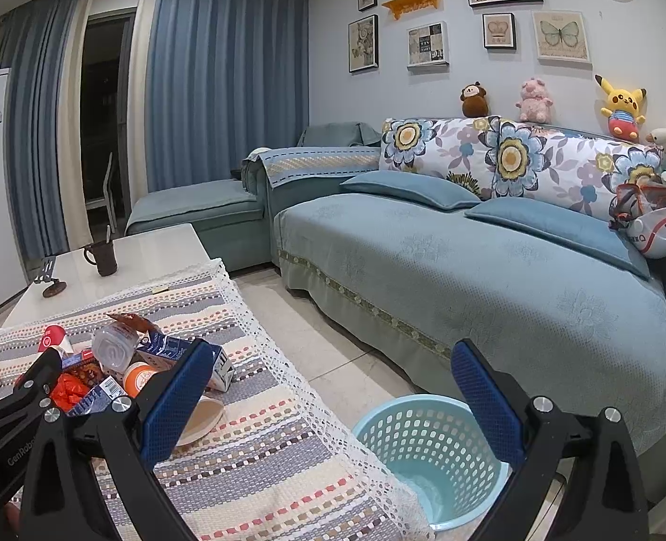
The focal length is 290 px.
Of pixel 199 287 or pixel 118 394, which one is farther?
pixel 199 287

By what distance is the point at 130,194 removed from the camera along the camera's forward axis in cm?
185.9

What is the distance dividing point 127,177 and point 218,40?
1.382m

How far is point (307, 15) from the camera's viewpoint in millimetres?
2047

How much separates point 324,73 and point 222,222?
5.690 feet

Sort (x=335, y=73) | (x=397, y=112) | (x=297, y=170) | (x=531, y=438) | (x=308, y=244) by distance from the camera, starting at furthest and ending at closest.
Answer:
(x=335, y=73) > (x=397, y=112) > (x=297, y=170) > (x=308, y=244) > (x=531, y=438)

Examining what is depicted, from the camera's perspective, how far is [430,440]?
1.658 feet

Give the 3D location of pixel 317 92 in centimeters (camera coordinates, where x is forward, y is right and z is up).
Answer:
(228.5, -14.0, 159.9)

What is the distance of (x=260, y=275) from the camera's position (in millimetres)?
1558

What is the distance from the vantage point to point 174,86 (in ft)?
5.704

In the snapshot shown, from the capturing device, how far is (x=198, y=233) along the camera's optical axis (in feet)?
4.288

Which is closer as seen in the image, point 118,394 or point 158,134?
point 118,394

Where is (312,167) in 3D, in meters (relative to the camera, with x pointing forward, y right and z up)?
(1.334, -0.098, 0.493)

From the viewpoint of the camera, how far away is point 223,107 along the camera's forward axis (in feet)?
6.654

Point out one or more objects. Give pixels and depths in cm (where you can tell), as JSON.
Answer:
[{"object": "light blue mesh basket", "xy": [430, 458]}, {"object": "blue sofa", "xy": [479, 263], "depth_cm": 63.7}]

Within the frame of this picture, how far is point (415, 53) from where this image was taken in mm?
1378

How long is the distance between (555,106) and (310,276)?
1.378 meters

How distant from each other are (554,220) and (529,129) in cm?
43.7
